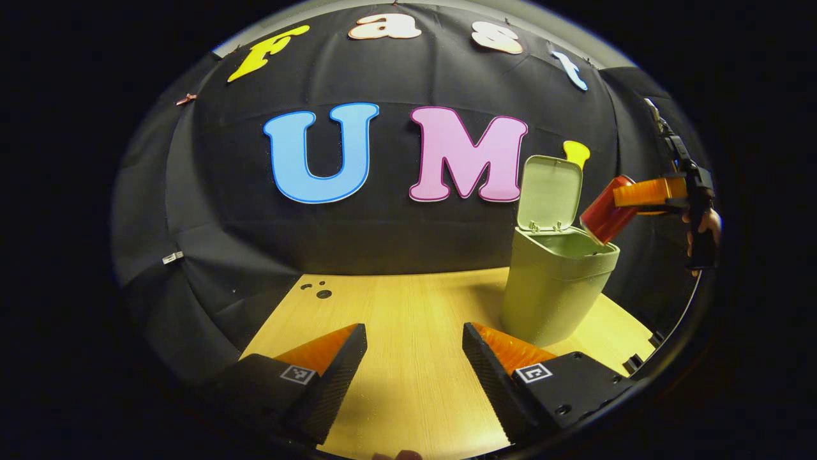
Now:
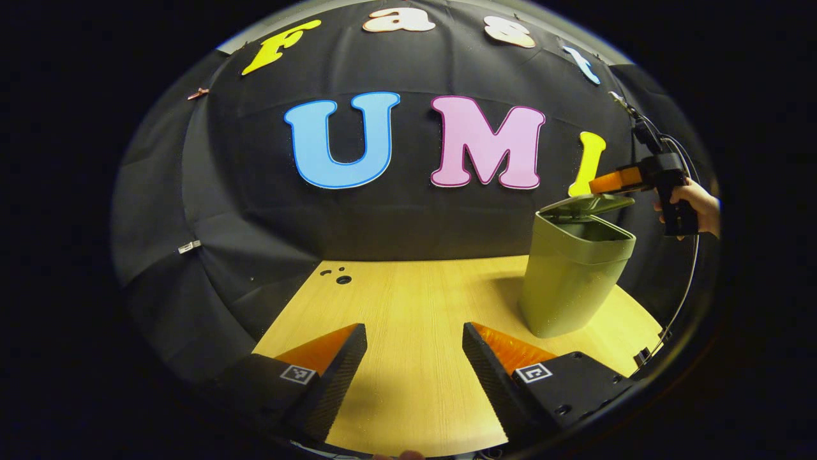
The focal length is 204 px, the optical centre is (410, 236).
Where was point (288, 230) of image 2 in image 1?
[268, 243]
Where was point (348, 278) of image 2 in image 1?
[329, 293]
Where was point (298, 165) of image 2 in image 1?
[276, 179]
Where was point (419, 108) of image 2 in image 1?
[399, 120]
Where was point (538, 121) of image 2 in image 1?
[520, 131]
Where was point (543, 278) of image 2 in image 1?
[525, 291]
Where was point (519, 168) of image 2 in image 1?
[500, 181]
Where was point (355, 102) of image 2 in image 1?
[333, 114]
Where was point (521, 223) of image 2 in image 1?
[500, 237]
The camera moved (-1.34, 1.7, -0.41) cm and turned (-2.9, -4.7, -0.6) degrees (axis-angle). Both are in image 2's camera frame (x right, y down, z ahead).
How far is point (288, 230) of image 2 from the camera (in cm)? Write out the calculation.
Same point in image 1: (268, 243)
Lens distortion: too large to triangulate
Depth by eye: about 60.1 cm
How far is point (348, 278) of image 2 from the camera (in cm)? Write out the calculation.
Same point in image 1: (329, 293)
Lens distortion: too large to triangulate
Depth by eye: about 65.4 cm
